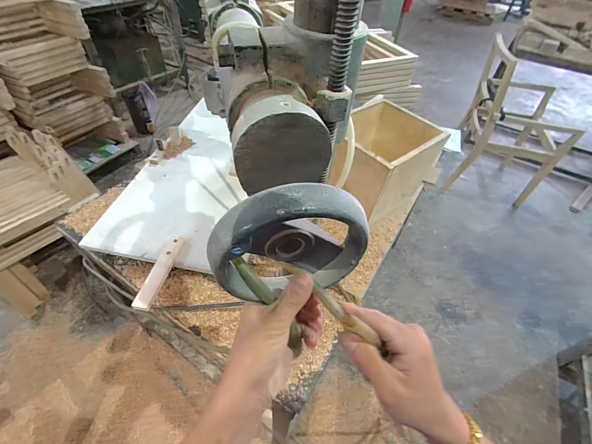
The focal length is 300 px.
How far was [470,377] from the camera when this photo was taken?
136.7 cm

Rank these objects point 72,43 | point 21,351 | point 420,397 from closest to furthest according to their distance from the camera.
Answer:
point 420,397 → point 21,351 → point 72,43

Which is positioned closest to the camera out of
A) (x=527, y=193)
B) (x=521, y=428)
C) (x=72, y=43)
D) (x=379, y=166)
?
(x=379, y=166)

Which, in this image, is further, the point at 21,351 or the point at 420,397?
the point at 21,351

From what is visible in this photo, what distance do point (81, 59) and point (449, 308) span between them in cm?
242.5

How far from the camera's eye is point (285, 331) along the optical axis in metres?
0.255

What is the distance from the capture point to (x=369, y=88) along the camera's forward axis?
6.321 ft

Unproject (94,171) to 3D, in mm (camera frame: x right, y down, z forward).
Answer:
(-1311, -327, 1928)

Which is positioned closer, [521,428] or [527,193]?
[521,428]

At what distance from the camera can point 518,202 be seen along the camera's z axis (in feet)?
6.708

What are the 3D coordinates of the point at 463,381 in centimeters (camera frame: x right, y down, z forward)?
(77.1, 73.4, 136.3)

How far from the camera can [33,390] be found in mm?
1288

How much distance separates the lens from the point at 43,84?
5.056 ft

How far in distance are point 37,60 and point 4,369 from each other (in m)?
1.447

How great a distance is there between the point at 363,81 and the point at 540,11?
4.205 ft

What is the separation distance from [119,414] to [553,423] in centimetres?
176.1

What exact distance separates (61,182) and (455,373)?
197.1 centimetres

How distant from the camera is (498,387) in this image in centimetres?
132.4

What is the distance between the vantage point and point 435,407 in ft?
0.804

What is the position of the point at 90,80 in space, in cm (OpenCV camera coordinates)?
(-122.3, -84.3, 176.6)

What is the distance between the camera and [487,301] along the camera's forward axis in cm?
155.1

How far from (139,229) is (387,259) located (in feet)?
4.400

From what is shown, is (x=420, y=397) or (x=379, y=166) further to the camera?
(x=379, y=166)
